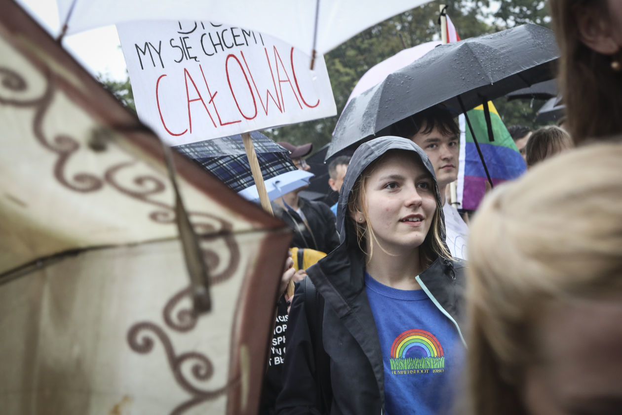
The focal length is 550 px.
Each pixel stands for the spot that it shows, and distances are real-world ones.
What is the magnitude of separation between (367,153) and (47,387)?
71.1 inches

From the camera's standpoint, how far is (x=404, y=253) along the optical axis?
7.94 feet

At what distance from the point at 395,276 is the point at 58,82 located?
5.98ft

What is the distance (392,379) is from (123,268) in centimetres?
140

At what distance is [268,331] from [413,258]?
1.62m

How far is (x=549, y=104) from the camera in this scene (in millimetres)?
9039

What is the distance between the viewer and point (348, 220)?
2.61 meters

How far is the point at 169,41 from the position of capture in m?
3.03

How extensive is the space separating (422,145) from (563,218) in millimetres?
2854

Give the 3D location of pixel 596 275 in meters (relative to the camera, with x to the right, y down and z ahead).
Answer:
(0.35, 0.08, 0.68)

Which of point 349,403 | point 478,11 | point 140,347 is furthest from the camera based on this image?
point 478,11

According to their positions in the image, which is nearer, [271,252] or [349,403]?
[271,252]

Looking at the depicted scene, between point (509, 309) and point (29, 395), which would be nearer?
point (509, 309)

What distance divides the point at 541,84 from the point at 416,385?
6510mm

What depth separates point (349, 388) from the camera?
80.4 inches

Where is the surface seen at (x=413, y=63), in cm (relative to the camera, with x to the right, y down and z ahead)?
(67, -93, 361)

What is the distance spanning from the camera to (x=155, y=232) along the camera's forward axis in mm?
902

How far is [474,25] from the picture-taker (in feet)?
54.3

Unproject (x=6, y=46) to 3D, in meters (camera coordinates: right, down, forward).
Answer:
(-0.42, -0.22, 0.76)

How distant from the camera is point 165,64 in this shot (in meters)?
3.01

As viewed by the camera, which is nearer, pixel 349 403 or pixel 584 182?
pixel 584 182

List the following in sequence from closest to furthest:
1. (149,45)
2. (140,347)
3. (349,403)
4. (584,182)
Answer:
(584,182), (140,347), (349,403), (149,45)

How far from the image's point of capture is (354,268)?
7.96ft
